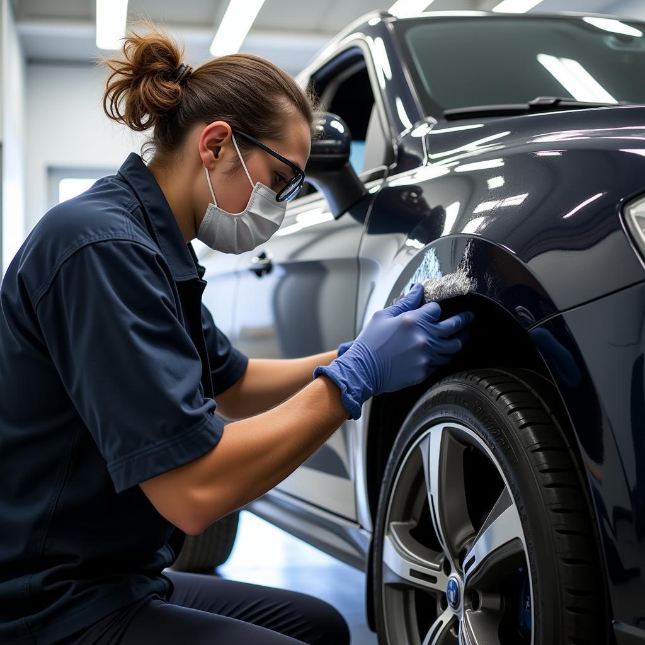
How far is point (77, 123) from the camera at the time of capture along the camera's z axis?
446 inches

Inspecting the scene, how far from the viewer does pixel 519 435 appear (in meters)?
1.10

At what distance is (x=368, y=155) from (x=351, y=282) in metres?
0.43

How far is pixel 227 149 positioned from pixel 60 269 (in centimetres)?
35

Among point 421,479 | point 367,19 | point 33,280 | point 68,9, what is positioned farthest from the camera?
point 68,9

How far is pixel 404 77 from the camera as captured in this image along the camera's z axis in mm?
1914

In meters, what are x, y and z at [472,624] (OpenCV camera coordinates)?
(0.22, 0.44, 1.23)

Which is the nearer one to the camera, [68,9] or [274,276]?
[274,276]

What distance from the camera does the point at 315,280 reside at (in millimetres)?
1991

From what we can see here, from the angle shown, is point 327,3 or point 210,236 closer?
point 210,236

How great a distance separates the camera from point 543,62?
2031 mm

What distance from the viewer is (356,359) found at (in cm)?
132

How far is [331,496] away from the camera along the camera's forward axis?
1.91 m

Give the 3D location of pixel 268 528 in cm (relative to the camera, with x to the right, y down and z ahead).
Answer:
(-25, 95, 390)

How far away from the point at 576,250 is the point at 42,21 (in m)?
10.2

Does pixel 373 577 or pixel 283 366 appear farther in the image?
pixel 283 366

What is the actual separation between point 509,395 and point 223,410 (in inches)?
34.6

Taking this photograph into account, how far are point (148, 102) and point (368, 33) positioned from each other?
938 millimetres

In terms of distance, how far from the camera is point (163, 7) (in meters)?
9.70

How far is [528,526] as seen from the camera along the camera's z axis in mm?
1070

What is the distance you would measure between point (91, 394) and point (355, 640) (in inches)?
57.3

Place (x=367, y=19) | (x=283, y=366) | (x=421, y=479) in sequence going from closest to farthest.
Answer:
1. (x=421, y=479)
2. (x=283, y=366)
3. (x=367, y=19)

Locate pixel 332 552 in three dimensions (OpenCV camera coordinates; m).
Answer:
(0.02, 0.52, 1.89)
